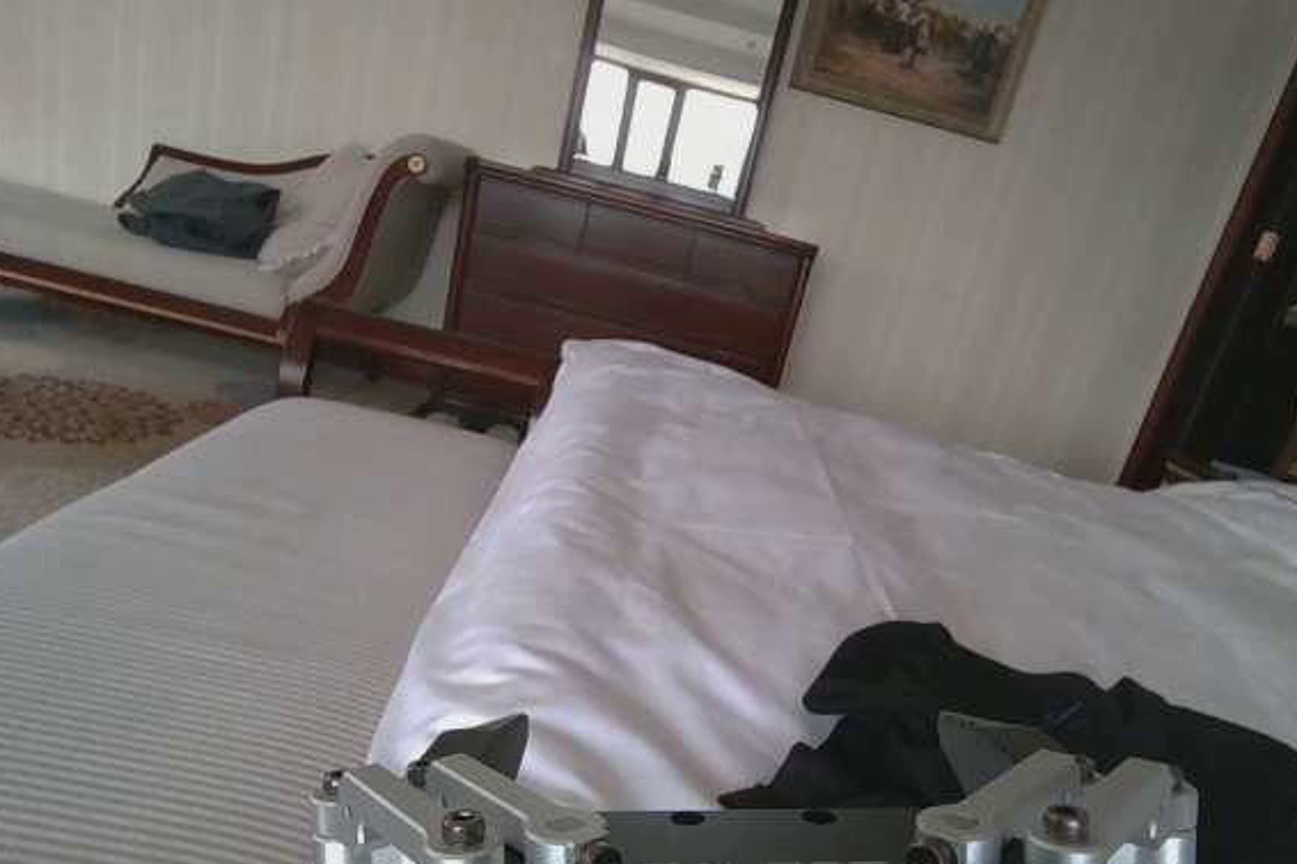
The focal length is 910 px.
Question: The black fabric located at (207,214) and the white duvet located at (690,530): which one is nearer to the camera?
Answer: the white duvet

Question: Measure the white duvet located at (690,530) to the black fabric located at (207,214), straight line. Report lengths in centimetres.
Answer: 267.4 centimetres

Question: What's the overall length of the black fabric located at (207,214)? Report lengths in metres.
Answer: 0.431 metres

